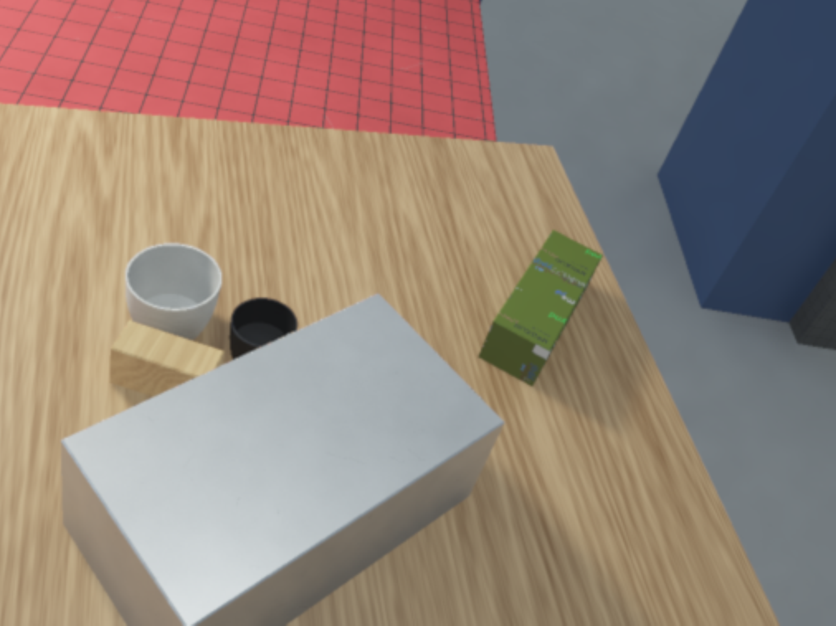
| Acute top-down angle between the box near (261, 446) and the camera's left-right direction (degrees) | 42 deg |
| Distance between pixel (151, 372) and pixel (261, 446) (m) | 0.099 m |
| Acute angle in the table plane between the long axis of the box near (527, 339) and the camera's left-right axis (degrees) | 63 deg |
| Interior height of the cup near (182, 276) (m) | 0.033 m |
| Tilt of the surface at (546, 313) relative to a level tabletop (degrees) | 0 deg |
